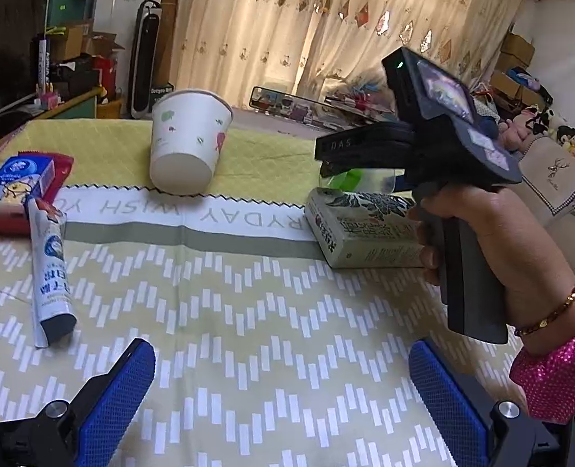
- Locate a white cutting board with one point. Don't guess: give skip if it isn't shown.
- skip
- Let me check the distance from the box seen at (363,232) to the spot at (282,57). Don't guess: give skip if it isn't shown.
- Best guess: 270.6 cm.
- Give the range difference of the zigzag tablecloth seen at (281,288) relative to the spot at (529,272). Don't guess: give skip if it isn't shown.
- 7.4 cm more distance.
